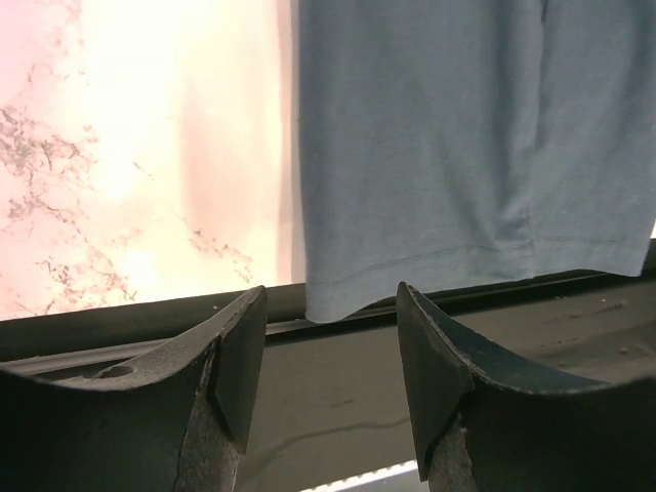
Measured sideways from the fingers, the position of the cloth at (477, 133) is 7.6 cm to the right.
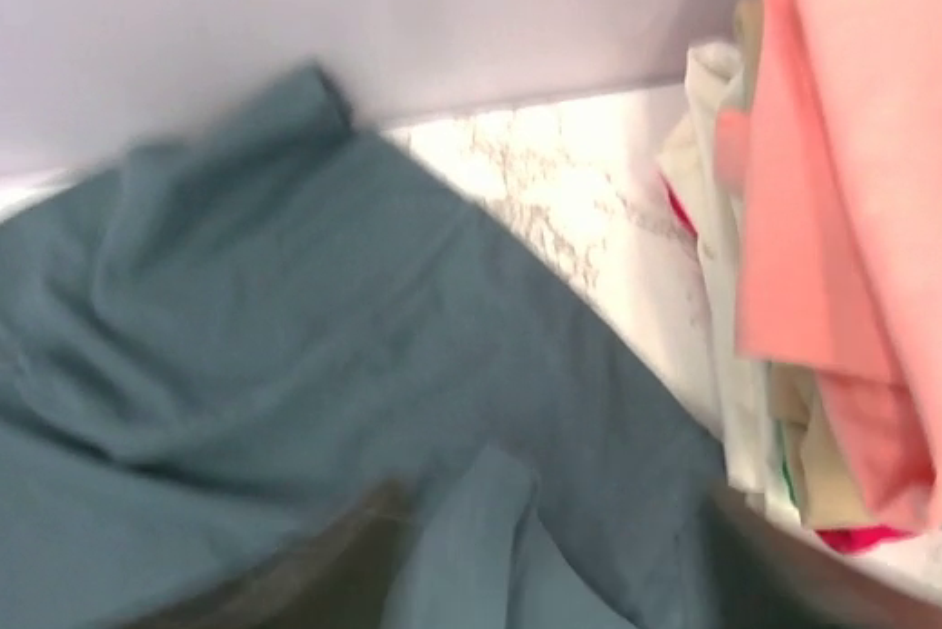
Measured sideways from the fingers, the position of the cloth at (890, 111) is 11.0 cm to the right.
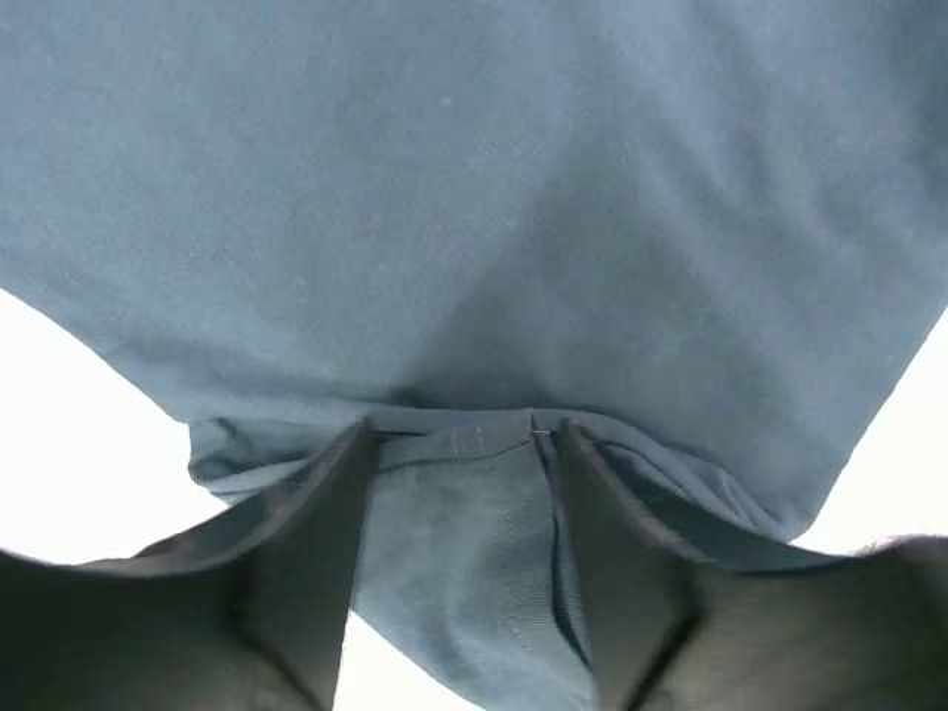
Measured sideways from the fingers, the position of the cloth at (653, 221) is 4.8 cm to the right.
